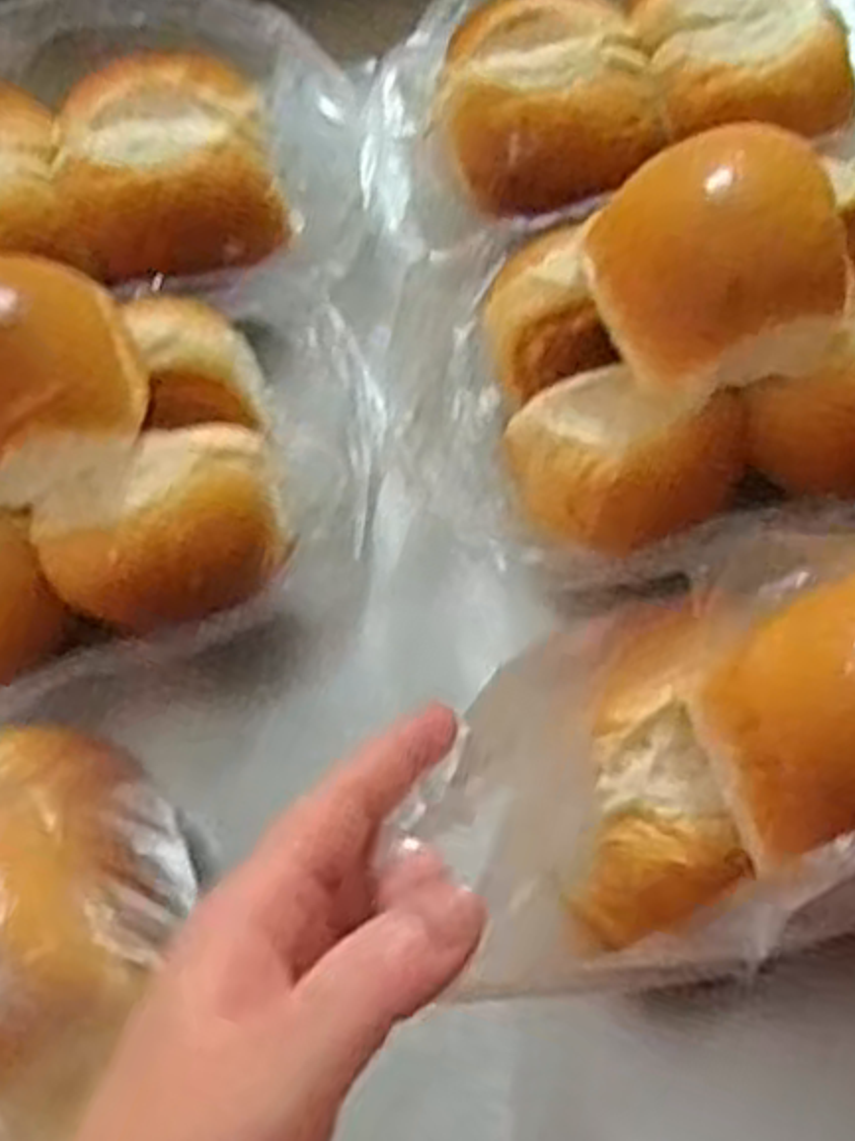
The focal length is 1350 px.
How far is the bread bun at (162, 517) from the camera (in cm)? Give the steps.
Edges: (31, 532), (287, 532)
Physical span ~ 12.7 cm
Span in pixels = 287 - 31 = 256 px
Distance = focal length * physical span / span in pixels = 1350 * 12.7 / 256 = 67.0 cm
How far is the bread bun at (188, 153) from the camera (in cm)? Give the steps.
Edges: (56, 182), (280, 183)
Physical span ~ 12.7 cm
Span in pixels = sqrt((280 - 56)**2 + (183 - 182)**2) = 224 px
Distance = focal length * physical span / span in pixels = 1350 * 12.7 / 224 = 76.5 cm
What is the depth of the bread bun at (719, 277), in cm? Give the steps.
Edges: (591, 291), (845, 227)
Physical span ~ 12.3 cm
Span in pixels = sqrt((845 - 591)**2 + (291 - 227)**2) = 262 px
Distance = focal length * physical span / span in pixels = 1350 * 12.3 / 262 = 63.4 cm
